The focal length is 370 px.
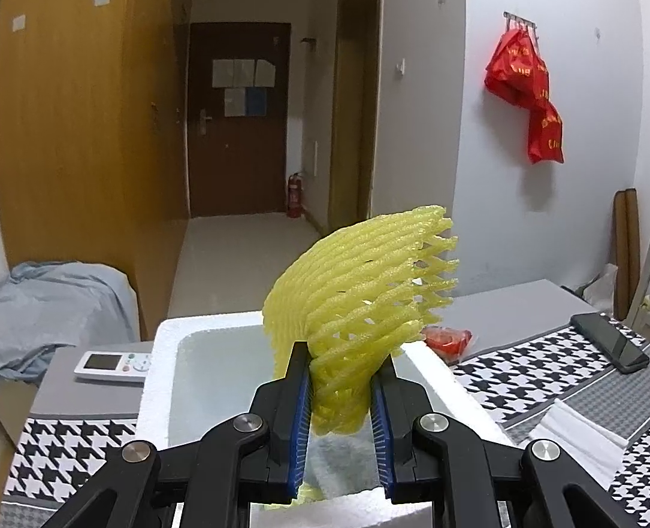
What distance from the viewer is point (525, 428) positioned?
338 millimetres

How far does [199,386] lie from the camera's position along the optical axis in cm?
24.0

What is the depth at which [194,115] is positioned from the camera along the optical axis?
3353 mm

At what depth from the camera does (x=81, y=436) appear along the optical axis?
305mm

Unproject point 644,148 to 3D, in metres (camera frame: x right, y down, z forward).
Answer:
(2.109, -0.762, 1.665)

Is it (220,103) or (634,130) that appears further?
(220,103)

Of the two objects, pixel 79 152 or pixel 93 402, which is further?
pixel 79 152

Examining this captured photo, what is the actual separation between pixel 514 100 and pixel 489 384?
4.345ft

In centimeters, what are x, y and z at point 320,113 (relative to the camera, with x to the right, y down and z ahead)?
(-4.9, -131.3, 303.5)

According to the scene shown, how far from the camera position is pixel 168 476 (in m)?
0.064

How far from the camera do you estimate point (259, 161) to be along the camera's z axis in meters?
3.731

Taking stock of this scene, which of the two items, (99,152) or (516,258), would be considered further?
(516,258)

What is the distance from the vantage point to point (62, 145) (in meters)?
1.021

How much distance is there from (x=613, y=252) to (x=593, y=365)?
2.139m

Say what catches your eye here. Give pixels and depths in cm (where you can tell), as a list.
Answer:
- open white foam box (336,517): 11.6 cm
- remote (114,366): 39.9 cm
- blue-grey cloth (48,313): 91.4 cm
- yellow foam net sleeve (366,284)

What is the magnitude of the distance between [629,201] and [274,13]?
359.7 cm

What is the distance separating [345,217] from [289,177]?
3.808 ft

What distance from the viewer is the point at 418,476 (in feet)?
0.215
